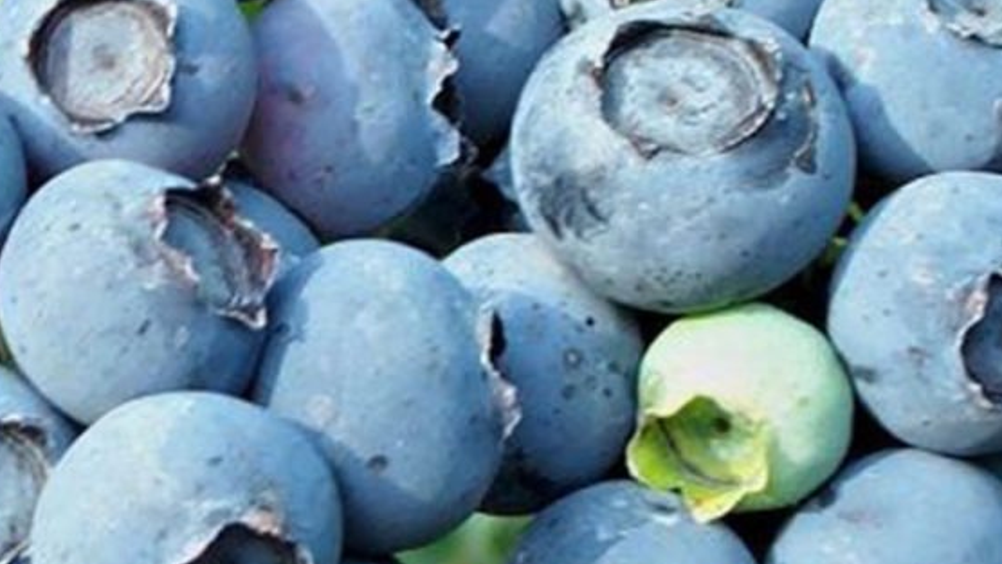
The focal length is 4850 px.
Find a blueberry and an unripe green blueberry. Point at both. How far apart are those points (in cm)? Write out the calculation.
Blueberry: at (682, 157), depth ≈ 23.1 cm
Unripe green blueberry: at (739, 411), depth ≈ 23.2 cm
Gap in the image plane ≈ 1.3 cm
Depth gap = 23.2 - 23.1 = 0.1 cm
Total distance = sqrt(gap in the image plane^2 + depth gap^2) = sqrt(1.3^2 + 0.1^2) = 1.3 cm
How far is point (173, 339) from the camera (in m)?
0.22
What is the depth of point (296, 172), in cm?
23.5
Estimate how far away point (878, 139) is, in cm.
23.8
